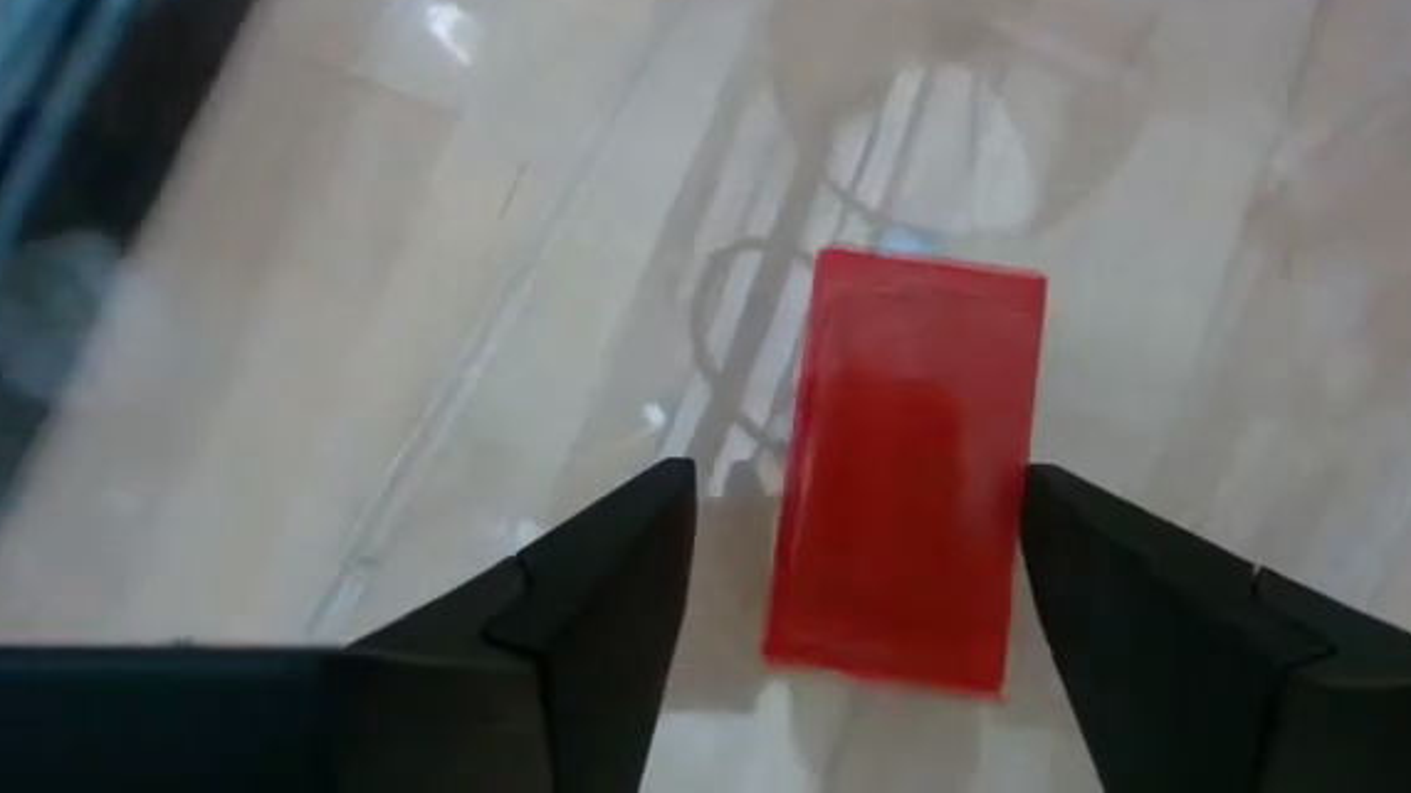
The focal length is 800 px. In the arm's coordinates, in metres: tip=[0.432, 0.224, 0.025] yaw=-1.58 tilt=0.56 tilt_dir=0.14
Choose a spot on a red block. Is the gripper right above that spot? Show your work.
Red block: at (905, 470)
Spot straight below the gripper: (854, 496)
Offset right in the image ~ 0.007 m
Offset up in the image ~ 0.003 m
Image right, in the arm's axes = (cos(yaw), sin(yaw)) = (cos(-1.58), sin(-1.58)) = (-0.009, -1.000)
Image up, in the arm's axes = (-sin(yaw), cos(yaw)) = (1.000, -0.009)
Move = offset right * image right + offset up * image up = 0.007 * (-0.009, -1.000) + 0.003 * (1.000, -0.009) = (0.003, -0.007) m
Goal = tip + move = (0.432, 0.224) + (0.003, -0.007) = (0.435, 0.217) m
Length of the move = sqrt(0.003**2 + (-0.007)**2) = 0.008 m
Lined up (within 0.02 m)? 0.008 < 0.02, so yes
